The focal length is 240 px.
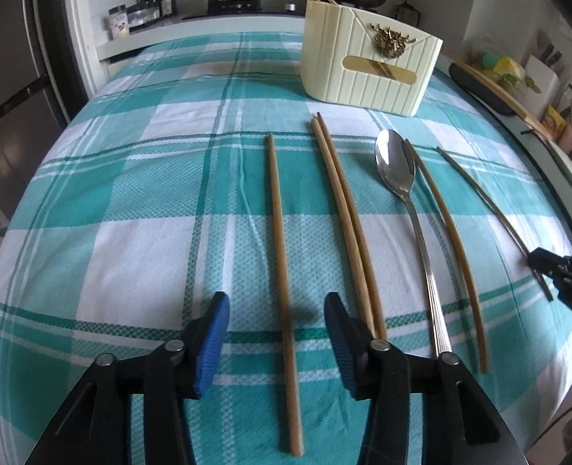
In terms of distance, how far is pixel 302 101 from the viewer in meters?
0.261

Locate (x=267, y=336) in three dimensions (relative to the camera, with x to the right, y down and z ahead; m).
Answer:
(-0.009, 0.054, 0.118)

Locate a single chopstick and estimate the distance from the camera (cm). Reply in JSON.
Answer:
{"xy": [283, 271], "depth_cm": 13.8}

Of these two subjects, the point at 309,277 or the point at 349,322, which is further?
the point at 309,277

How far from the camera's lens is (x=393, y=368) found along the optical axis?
6.4 cm

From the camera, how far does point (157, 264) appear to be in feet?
0.437

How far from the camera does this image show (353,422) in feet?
0.306

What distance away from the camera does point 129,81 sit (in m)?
0.300

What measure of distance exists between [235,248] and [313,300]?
55 mm

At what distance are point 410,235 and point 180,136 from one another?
21.7 cm

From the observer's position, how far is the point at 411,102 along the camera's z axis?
0.841 feet

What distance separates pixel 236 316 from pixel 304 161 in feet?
0.434

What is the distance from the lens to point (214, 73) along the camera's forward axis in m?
0.304

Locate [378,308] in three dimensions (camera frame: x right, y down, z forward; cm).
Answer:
(5.3, 4.3, 12.8)

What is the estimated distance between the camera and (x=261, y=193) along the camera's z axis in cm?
17.2

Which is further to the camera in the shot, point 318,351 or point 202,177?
point 202,177

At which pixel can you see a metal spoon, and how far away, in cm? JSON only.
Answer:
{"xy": [395, 168], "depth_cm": 18.7}

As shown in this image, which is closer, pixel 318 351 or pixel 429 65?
pixel 318 351

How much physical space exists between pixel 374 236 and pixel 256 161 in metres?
0.107

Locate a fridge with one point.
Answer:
(3, 92)

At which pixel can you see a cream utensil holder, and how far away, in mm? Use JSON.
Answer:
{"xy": [368, 65], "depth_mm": 219}

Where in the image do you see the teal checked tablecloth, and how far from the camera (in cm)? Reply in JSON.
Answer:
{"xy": [118, 211], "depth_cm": 15.2}
